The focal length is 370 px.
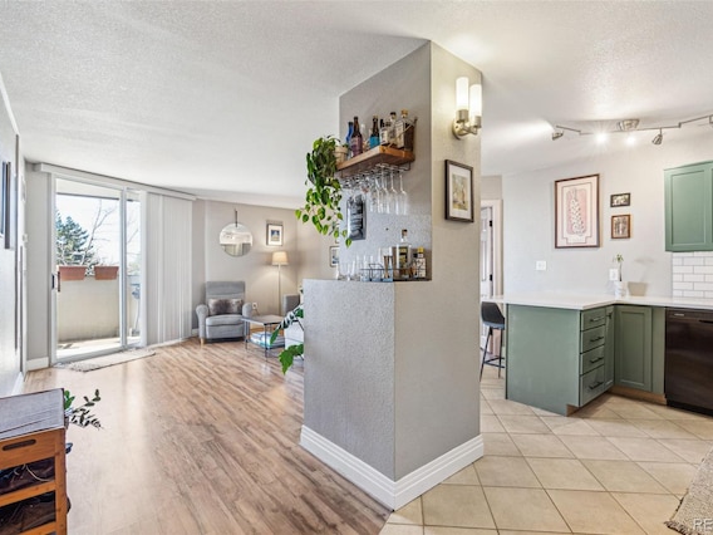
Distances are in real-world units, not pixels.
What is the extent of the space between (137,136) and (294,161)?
1.58 m

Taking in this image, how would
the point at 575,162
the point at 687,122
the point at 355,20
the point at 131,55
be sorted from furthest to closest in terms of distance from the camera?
the point at 575,162
the point at 687,122
the point at 131,55
the point at 355,20

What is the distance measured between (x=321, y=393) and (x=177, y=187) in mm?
4835

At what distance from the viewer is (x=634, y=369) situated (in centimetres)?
317

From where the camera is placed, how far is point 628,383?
3205mm

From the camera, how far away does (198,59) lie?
2.25 meters

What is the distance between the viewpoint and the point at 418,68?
2076 millimetres

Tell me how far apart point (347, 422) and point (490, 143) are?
114 inches

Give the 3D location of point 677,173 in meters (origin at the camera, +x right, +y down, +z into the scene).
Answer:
(2.86, -0.83, 3.13)

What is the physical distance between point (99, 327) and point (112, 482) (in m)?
3.94

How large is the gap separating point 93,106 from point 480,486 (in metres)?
3.76

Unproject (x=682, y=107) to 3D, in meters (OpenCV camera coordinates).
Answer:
(2.50, -1.22, 2.69)

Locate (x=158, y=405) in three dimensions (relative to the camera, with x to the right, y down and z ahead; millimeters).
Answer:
(-1742, 1218, 3322)

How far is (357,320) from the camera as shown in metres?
2.08

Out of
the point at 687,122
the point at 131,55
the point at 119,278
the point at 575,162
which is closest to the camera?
the point at 131,55

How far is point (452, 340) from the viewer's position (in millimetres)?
2128

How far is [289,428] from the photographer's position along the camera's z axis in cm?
276

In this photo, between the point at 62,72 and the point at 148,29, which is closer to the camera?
the point at 148,29

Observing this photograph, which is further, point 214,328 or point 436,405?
point 214,328

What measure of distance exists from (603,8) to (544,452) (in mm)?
2526

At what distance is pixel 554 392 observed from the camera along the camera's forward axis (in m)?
2.90

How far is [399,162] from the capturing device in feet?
6.92

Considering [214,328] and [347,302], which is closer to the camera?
[347,302]
